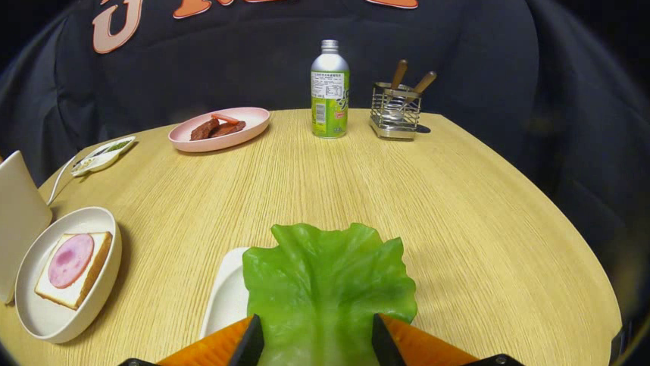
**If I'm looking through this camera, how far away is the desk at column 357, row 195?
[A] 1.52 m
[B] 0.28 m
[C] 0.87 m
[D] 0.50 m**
B

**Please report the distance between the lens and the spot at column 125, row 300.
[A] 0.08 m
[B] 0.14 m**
B

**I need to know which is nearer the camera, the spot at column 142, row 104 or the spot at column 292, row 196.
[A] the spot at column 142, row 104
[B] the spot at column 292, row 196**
B

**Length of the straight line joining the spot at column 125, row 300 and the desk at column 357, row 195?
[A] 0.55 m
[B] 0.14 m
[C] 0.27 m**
C

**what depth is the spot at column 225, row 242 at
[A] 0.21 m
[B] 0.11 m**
A

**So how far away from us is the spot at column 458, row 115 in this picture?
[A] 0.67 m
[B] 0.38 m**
A

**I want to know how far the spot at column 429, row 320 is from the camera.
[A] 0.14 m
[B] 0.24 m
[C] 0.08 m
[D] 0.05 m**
A

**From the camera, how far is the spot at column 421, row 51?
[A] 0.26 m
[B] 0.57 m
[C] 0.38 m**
B

